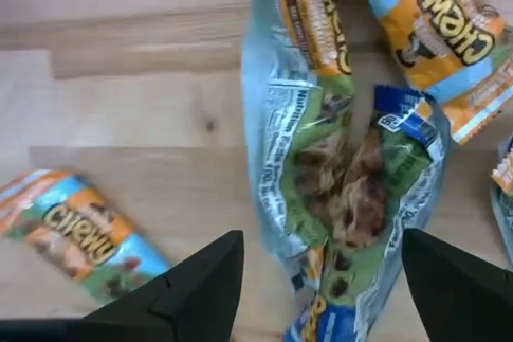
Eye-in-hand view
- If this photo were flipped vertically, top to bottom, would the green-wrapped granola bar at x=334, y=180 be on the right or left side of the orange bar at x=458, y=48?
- left
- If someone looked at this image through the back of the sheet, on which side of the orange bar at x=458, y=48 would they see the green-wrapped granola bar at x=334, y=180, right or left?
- right
